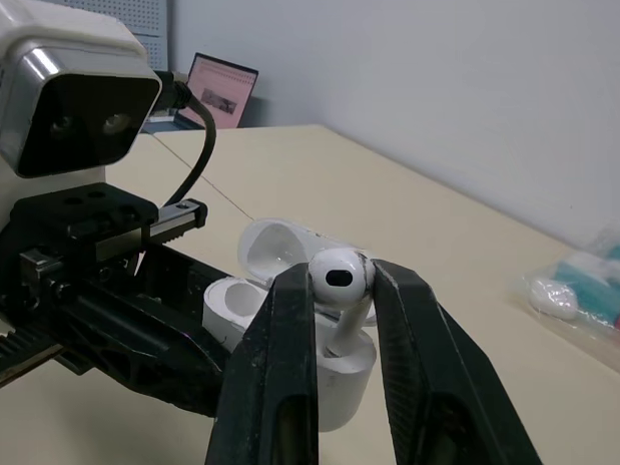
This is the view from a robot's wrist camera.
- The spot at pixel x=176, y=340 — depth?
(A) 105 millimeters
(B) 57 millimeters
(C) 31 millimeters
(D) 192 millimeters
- A
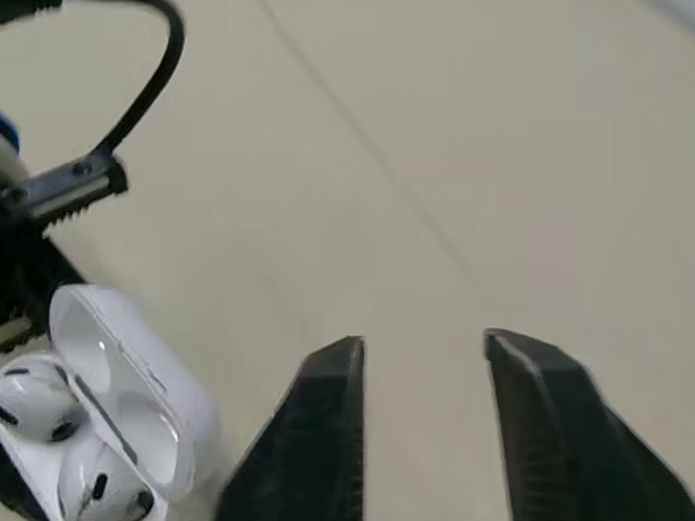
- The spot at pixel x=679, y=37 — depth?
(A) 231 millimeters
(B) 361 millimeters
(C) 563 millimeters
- C
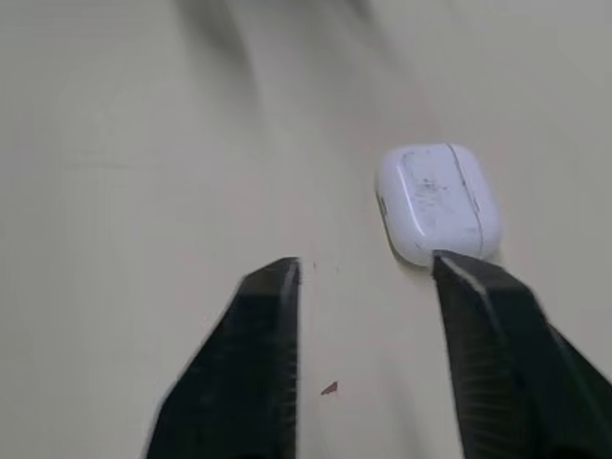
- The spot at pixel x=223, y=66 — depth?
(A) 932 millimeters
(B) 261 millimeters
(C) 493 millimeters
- B
